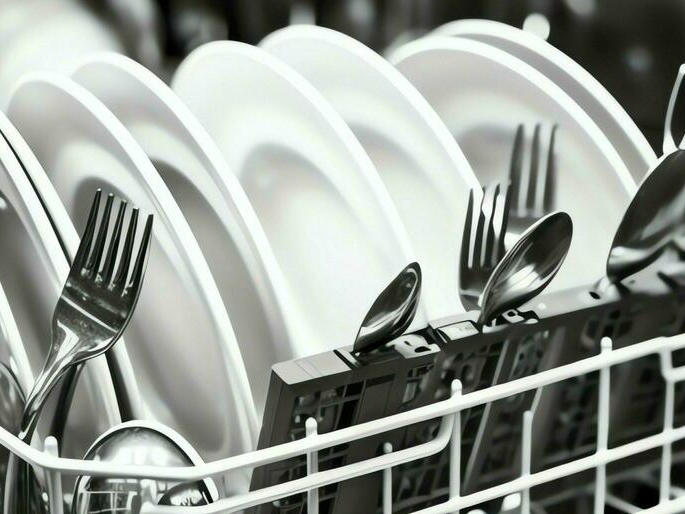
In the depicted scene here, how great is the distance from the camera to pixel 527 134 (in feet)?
2.57

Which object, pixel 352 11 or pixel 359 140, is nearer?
pixel 359 140

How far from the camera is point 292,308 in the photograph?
0.64 meters

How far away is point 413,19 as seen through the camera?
4.11ft

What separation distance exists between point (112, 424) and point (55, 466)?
88 millimetres

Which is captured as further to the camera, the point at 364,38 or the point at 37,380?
the point at 364,38

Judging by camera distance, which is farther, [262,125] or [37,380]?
[262,125]

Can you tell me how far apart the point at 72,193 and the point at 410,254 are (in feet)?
0.72

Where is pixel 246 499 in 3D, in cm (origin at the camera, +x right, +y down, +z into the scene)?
(-4, 10, 53)

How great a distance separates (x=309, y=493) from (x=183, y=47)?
3.66 ft

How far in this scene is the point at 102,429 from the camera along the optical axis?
0.62 metres

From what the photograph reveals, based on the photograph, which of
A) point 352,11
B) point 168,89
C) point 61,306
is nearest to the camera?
point 61,306

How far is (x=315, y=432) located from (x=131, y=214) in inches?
4.7

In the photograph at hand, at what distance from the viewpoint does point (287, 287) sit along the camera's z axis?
2.15ft

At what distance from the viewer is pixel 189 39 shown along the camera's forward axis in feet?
5.23

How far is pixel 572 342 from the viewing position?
0.67m

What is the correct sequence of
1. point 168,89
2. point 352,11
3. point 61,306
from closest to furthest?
point 61,306 → point 168,89 → point 352,11

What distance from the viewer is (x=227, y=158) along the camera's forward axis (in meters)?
0.78

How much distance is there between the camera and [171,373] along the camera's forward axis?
2.29 ft

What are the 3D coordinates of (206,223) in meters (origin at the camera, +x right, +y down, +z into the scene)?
(-0.07, -0.02, 0.72)

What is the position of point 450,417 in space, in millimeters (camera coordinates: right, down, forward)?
(49, 72, 601)

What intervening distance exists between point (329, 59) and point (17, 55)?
0.65m

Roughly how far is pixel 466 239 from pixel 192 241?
129 millimetres
